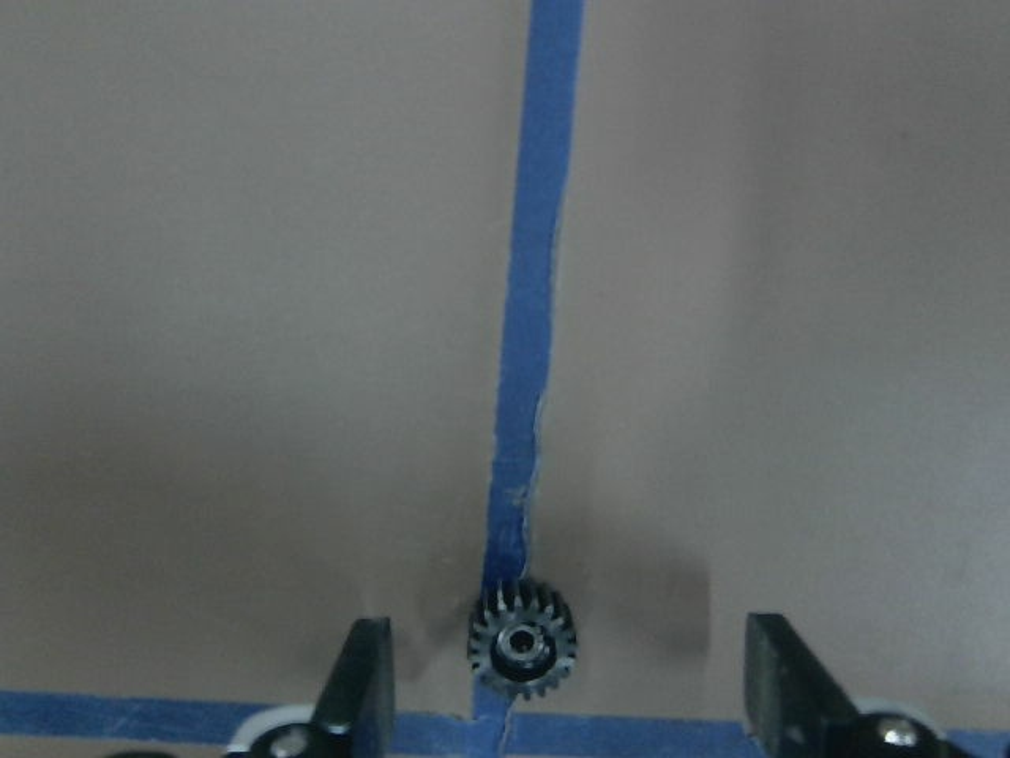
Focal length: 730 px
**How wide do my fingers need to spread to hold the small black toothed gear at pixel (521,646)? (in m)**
approximately 0.022 metres

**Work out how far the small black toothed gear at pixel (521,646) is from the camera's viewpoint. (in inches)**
approximately 5.9 inches

